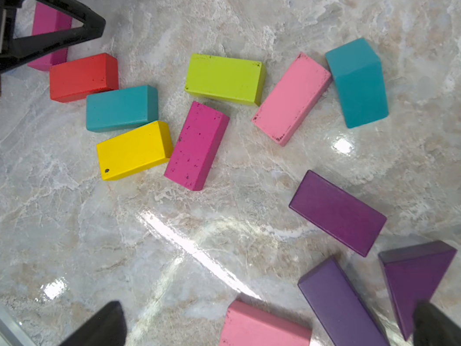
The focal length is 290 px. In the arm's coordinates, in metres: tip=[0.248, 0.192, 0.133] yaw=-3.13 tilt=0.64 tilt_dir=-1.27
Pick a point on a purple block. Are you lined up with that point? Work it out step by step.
Purple block: at (342, 313)
Where the gripper would land if lowered straight down: (310, 250)
Error right in the picture ≈ 0.022 m
Error up in the picture ≈ -0.034 m
Picture right, in the arm's axes = (cos(yaw), sin(yaw)) = (cos(-3.13), sin(-3.13)) = (-1.000, -0.012)
Picture up, in the arm's axes = (-sin(yaw), cos(yaw)) = (0.012, -1.000)
Move = error right × picture right + error up × picture up = 0.022 × (-1.000, -0.012) + (-0.034) × (0.012, -1.000) = (-0.022, 0.034) m
Target = tip + move = (0.248, 0.192) + (-0.022, 0.034) = (0.226, 0.226) m
Length of the move = √((-0.022)² + 0.034²) = 0.040 m
Lined up (within 0.02 m)? 0.040 ≥ 0.02, so no
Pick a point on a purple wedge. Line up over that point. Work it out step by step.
Purple wedge: at (414, 277)
Where the gripper would land if lowered straight down: (310, 250)
Error right in the picture ≈ 0.063 m
Error up in the picture ≈ -0.007 m
Picture right, in the arm's axes = (cos(yaw), sin(yaw)) = (cos(-3.13), sin(-3.13)) = (-1.000, -0.012)
Picture up, in the arm's axes = (-sin(yaw), cos(yaw)) = (0.012, -1.000)
Move = error right × picture right + error up × picture up = 0.063 × (-1.000, -0.012) + (-0.007) × (0.012, -1.000) = (-0.063, 0.006) m
Target = tip + move = (0.248, 0.192) + (-0.063, 0.006) = (0.185, 0.198) m
Length of the move = √((-0.063)² + 0.006²) = 0.063 m
Lined up before the move (within 0.02 m)? 0.063 ≥ 0.02, so no
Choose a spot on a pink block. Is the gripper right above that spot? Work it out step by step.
Pink block: at (264, 340)
Where the gripper would land if lowered straight down: (310, 250)
Error right in the picture ≈ -0.031 m
Error up in the picture ≈ -0.055 m
Picture right, in the arm's axes = (cos(yaw), sin(yaw)) = (cos(-3.13), sin(-3.13)) = (-1.000, -0.012)
Picture up, in the arm's axes = (-sin(yaw), cos(yaw)) = (0.012, -1.000)
Move = error right × picture right + error up × picture up = -0.031 × (-1.000, -0.012) + (-0.055) × (0.012, -1.000) = (0.030, 0.055) m
Target = tip + move = (0.248, 0.192) + (0.030, 0.055) = (0.278, 0.247) m
Length of the move = √(0.030² + 0.055²) = 0.063 m
Lined up (within 0.02 m)? 0.063 ≥ 0.02, so no
